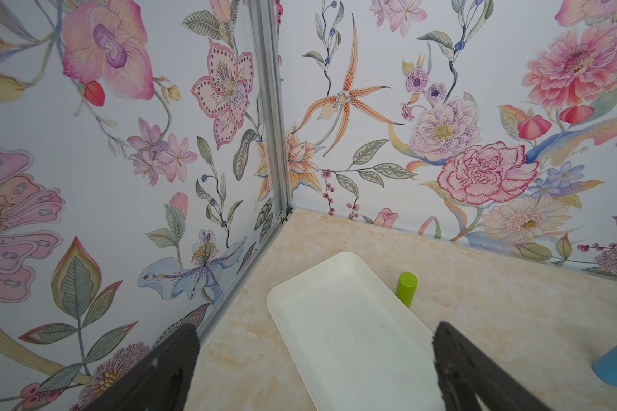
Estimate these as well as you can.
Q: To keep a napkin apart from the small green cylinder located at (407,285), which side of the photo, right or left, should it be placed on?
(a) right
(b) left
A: (b)
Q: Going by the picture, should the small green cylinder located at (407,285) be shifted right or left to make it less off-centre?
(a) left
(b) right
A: (a)
